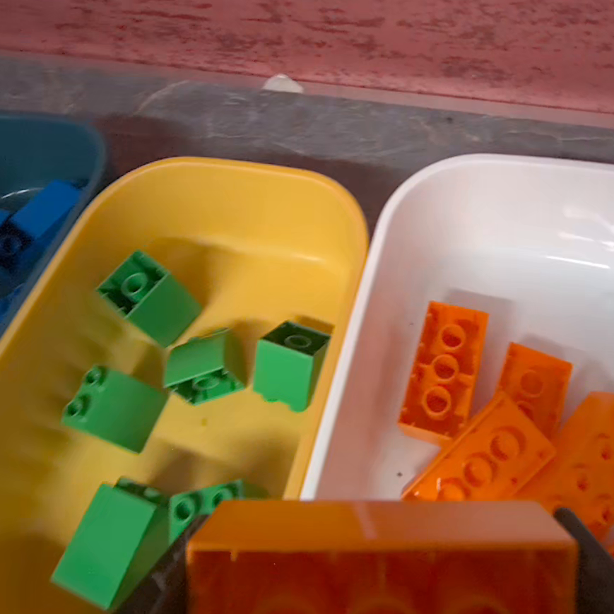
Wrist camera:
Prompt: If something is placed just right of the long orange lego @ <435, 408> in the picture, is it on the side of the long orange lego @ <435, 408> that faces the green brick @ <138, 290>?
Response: no

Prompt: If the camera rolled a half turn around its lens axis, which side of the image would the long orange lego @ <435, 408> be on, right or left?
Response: left

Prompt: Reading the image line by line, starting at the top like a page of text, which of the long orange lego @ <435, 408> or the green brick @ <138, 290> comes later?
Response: the long orange lego

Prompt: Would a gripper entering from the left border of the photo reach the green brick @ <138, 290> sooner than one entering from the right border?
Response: yes

